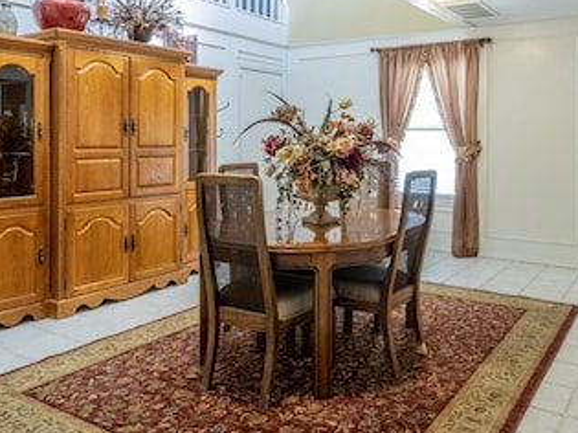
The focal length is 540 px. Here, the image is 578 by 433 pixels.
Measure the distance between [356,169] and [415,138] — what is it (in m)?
3.21

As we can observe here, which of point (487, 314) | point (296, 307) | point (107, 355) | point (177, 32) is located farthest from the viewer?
point (177, 32)

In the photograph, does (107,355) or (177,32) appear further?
(177,32)

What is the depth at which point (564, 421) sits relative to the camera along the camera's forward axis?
248 centimetres

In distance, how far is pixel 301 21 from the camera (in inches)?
256

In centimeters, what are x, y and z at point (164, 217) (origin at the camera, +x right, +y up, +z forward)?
(-100, 2, 451)

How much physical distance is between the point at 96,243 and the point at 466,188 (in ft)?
12.0

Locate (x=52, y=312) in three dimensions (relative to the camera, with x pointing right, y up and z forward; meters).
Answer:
(-1.59, -0.63, 3.89)

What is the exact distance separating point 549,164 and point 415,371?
3.26m

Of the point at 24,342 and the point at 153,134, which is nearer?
the point at 24,342

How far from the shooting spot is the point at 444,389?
275 centimetres

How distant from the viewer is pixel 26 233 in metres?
3.72

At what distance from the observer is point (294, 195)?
321 centimetres

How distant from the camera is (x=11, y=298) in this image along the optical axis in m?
3.70

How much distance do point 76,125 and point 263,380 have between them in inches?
88.9

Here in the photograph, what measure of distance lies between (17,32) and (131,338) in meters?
2.31

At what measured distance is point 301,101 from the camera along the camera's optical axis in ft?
21.9

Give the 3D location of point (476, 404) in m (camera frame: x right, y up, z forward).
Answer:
(0.88, -0.86, 2.61)

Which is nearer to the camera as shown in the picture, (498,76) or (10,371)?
(10,371)

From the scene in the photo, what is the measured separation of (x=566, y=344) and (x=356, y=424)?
1.68 m

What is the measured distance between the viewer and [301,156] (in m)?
3.00

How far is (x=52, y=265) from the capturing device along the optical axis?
3875mm

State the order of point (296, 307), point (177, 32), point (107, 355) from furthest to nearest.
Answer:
point (177, 32)
point (107, 355)
point (296, 307)
